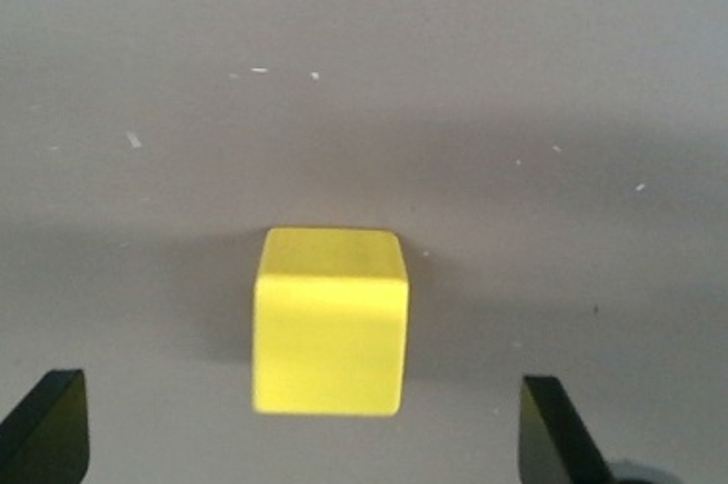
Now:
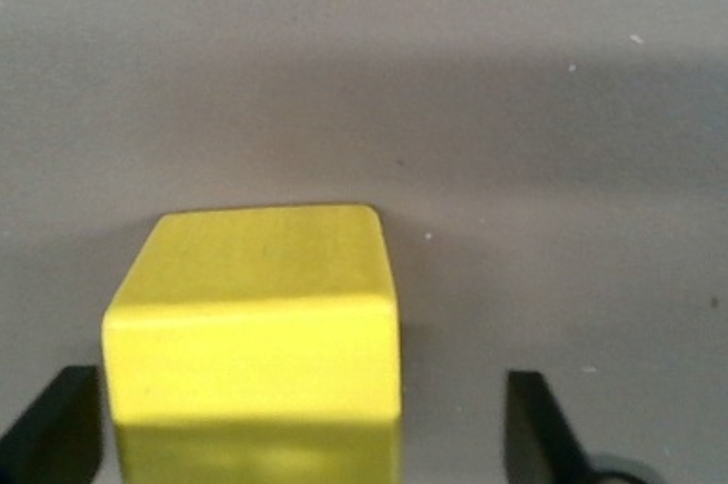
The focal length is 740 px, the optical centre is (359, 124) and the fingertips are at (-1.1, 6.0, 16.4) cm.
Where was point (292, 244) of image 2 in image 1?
[350, 249]
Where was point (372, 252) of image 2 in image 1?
[395, 257]
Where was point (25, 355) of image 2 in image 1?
[180, 305]
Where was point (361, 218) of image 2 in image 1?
[388, 238]
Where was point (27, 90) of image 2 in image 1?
[201, 148]
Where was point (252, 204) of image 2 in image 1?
[325, 226]
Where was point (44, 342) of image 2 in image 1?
[193, 298]
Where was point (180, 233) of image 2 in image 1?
[285, 238]
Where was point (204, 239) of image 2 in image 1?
[301, 242]
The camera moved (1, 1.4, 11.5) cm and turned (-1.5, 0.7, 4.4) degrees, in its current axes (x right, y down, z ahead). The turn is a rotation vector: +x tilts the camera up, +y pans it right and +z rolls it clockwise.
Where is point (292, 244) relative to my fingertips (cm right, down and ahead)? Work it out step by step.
In image 1: (350, 249)
Lens distortion: small
Corrected for the turn = (350, 249) rotated by (1.5, -0.7, -4.4) degrees = (350, 230)
Parallax in x = 350 - 292 = 58 px
Pixels from centre = 350 - 359 = -9 px
Depth = (focal length * move right - pixels from centre * move ahead) / parallax = (740 * 1 - (-9) * 11.5) / 58 = (740 - (-103.5)) / 58 = 843.5 / 58 = 14.5 cm
Right of the camera = (x - centre x) * depth / focal length = (292 - 359) * 14.5 / 740 = -1.3 cm
Down from the camera = (y - centre y) * depth / focal length = (244 - 124) * 14.5 / 740 = 2.4 cm
From the fingertips = (right, down, depth) - fingertips = (-1.3, 2.4, 14.5) - (-1.1, 6.0, 16.4) = (-0.2, -3.6, -1.9) cm
Between the fingers? no
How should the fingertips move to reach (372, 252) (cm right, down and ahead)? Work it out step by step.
In image 1: (395, 257)
Lens distortion: small, but the shift is too small to rely on once the turn is undone
Estimated depth ~ 14.4 cm
Right of the camera = (x - centre x) * depth / focal length = (372 - 359) * 14.4 / 740 = 0.3 cm
Down from the camera = (y - centre y) * depth / focal length = (252 - 124) * 14.4 / 740 = 2.5 cm
From the fingertips = (right, down, depth) - fingertips = (0.3, 2.5, 14.4) - (-1.1, 6.0, 16.4) = (1.4, -3.5, -2.0) cm
Between the fingers? no
